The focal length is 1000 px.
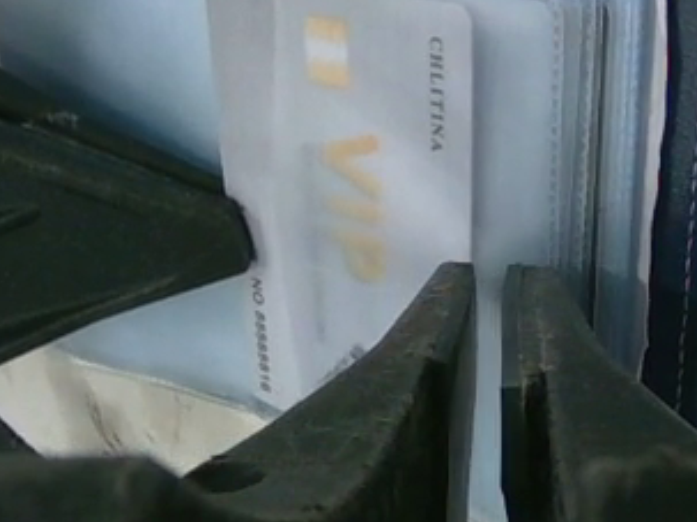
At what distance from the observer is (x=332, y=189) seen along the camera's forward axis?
176mm

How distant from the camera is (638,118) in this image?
0.136 metres

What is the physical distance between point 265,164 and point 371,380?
89 millimetres

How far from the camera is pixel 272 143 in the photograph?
0.180 meters

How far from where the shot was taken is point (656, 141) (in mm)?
136

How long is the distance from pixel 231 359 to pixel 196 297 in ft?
0.047

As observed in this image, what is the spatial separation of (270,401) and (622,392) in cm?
12.3

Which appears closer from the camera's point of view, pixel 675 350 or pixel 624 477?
pixel 624 477

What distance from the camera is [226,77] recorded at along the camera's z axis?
181mm

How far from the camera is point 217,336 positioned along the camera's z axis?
21.2 cm

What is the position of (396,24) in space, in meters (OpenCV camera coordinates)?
(0.008, -0.037, 0.157)

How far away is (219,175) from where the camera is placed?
0.635ft

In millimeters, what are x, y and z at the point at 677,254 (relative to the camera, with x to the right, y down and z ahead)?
(47, -1, 139)

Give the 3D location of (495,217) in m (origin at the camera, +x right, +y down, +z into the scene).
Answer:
(0.023, -0.007, 0.155)

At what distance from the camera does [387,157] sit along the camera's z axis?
0.544ft

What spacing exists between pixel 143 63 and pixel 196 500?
0.533ft

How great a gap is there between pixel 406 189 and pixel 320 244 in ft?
0.076

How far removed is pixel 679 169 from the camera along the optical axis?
0.445 feet

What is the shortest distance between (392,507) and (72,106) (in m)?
0.157
